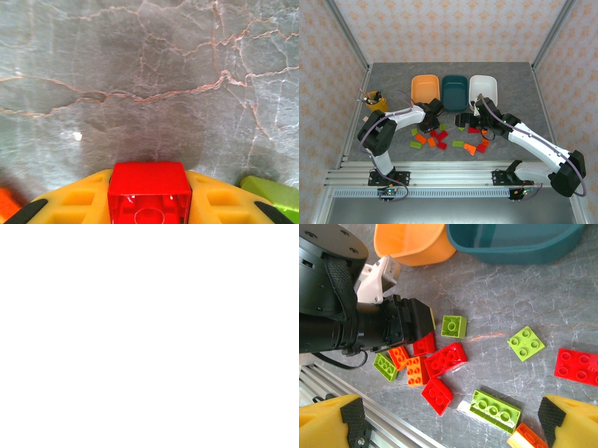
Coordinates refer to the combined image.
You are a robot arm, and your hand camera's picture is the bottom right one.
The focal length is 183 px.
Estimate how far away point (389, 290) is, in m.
0.396
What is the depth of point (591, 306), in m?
0.202
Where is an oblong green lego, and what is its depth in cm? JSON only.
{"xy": [495, 410], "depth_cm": 24.0}
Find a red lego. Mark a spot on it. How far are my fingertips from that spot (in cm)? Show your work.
Where the fingertips would meet: at (451, 403), depth ≈ 9.3 cm
Red lego: at (437, 396), depth ≈ 27.5 cm
Ahead = object depth − fingertip depth = 27.5 − 9.3 = 18.2 cm
Right of the fingertips ≈ -2.0 cm
Down from the fingertips ≈ 5.8 cm
Total distance = √(ahead² + right² + down²) = √(18.2² + (-2.0)² + 5.8²) = 19.2 cm
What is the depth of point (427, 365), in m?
0.291
